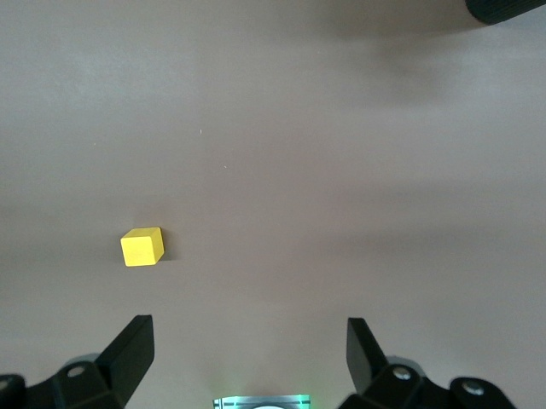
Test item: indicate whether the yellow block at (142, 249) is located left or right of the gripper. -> left
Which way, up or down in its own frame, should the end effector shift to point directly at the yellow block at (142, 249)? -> down
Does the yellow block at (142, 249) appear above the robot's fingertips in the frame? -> yes
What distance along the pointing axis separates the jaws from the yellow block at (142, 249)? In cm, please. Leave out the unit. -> 35.0
